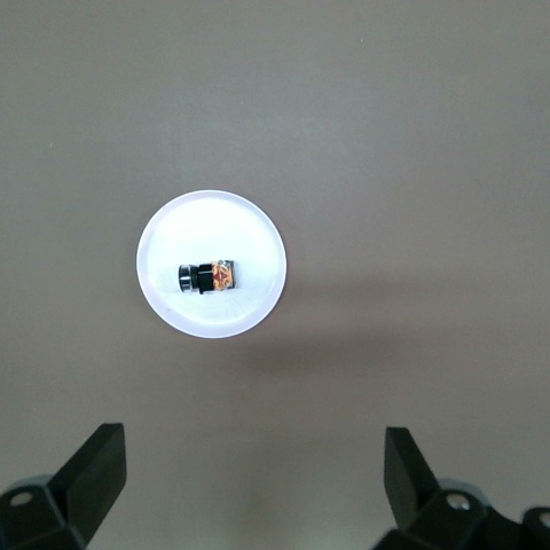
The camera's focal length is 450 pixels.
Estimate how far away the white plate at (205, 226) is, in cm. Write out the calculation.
Real size: about 18.5 cm
Edges: (211, 190), (211, 337)
Size in the image = 337 - 190 = 147 px
Distance = focal length * real size / size in the image = 450 * 18.5 / 147 = 56.6 cm
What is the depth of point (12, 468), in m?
0.607
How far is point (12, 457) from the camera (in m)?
0.604
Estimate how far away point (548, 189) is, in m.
0.556
